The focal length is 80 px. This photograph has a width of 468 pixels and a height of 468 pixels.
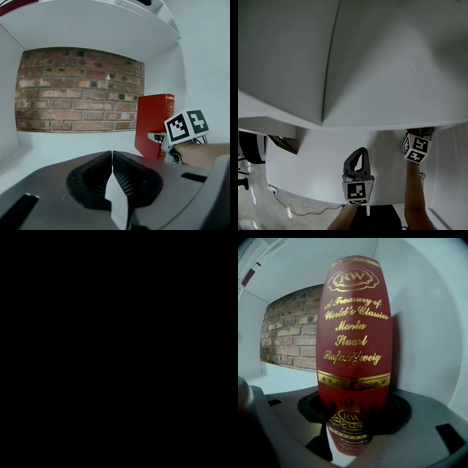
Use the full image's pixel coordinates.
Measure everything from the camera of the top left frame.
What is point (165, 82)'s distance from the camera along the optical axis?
30.1 centimetres

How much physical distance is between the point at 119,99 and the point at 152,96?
21.8cm

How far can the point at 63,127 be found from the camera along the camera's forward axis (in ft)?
1.224

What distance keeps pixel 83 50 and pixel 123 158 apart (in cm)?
52.3

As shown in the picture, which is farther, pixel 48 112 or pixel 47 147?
pixel 48 112

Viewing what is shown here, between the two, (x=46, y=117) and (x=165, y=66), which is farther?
(x=46, y=117)

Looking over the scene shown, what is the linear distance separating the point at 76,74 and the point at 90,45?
0.548ft

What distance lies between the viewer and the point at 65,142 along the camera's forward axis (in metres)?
0.331

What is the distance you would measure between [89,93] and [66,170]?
0.392m

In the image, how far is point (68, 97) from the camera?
362mm

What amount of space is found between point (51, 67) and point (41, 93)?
149mm

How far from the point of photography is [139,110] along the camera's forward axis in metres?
0.361

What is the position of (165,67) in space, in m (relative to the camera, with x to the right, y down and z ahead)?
(0.232, -0.217, 0.288)

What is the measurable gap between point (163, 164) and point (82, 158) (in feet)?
0.303

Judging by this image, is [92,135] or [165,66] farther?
[92,135]

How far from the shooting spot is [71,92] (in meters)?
0.364

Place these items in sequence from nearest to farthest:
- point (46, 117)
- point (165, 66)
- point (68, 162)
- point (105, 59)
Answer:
point (68, 162) < point (165, 66) < point (46, 117) < point (105, 59)

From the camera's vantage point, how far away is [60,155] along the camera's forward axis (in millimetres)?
297

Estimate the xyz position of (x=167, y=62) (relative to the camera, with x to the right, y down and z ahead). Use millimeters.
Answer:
(237, -234, 272)

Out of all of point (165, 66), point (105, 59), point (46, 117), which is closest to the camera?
point (165, 66)

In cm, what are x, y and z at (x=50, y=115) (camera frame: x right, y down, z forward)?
(-34.7, 0.6, 34.0)

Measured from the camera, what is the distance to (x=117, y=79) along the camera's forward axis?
437mm

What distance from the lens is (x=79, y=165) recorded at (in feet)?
0.218
